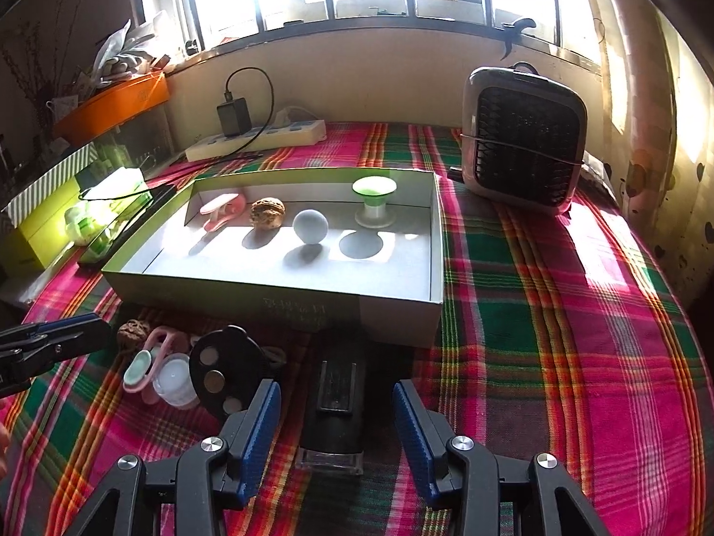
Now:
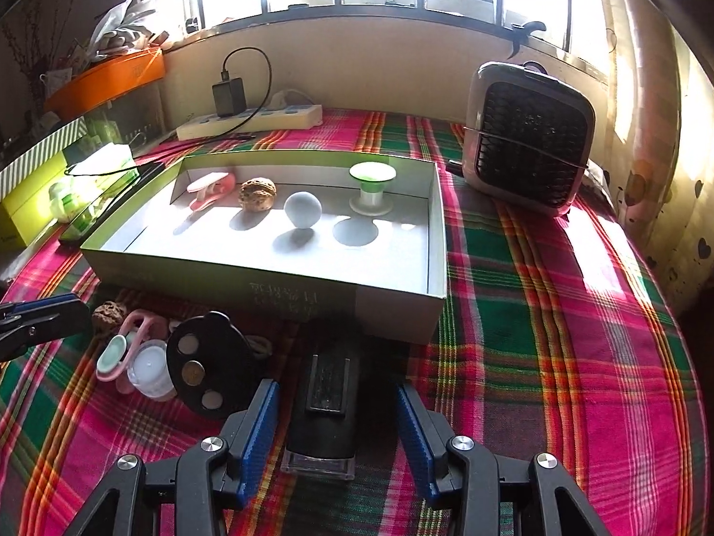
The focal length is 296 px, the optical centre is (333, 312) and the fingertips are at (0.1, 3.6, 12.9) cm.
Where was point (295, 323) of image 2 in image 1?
[306, 333]
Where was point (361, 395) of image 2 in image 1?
[368, 396]
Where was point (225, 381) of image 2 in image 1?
[243, 389]
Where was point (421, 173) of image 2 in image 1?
[421, 183]
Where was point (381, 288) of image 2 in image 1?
[383, 298]
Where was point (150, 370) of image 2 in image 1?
[174, 381]
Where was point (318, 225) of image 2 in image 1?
[325, 240]
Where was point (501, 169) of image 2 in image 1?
[500, 173]
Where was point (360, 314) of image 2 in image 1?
[365, 322]
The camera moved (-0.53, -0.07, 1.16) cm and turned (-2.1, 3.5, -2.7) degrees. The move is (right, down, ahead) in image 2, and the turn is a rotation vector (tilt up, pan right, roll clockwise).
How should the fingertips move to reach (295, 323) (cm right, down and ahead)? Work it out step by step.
Same point in image 1: (306, 333)
Lens distortion: small
Without the rotation = (306, 333) rotated by (2.1, -3.5, 2.7) degrees = (287, 321)
Parallax in x = 287 - 295 = -8 px, too small to triangulate
Depth by eye ≈ 15.1 cm
Right of the camera = (x - centre x) · depth / focal length = (295 - 333) · 15.1 / 296 = -1.9 cm
Down from the camera = (y - centre y) · depth / focal length = (323 - 312) · 15.1 / 296 = 0.6 cm
From the fingertips = (right, down, depth) - fingertips = (-1.9, 0.6, 15.1) - (0.1, 3.6, 12.9) = (-2.0, -3.0, 2.2) cm
If I closed now, would that point be between the fingertips? no
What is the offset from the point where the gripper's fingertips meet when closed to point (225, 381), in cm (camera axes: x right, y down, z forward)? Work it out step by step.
Same point in image 1: (243, 389)
Lens distortion: small
Without the rotation = (243, 389) rotated by (2.1, -3.5, 2.7) degrees = (220, 374)
Parallax in y = 374 - 381 = -7 px, too small to triangulate
Depth by eye ≈ 11.7 cm
Right of the camera ≈ -4.6 cm
Down from the camera ≈ 2.9 cm
From the fingertips = (right, down, depth) - fingertips = (-4.6, 2.9, 11.7) - (0.1, 3.6, 12.9) = (-4.7, -0.7, -1.2) cm
If I closed now, would that point be between the fingertips? maybe
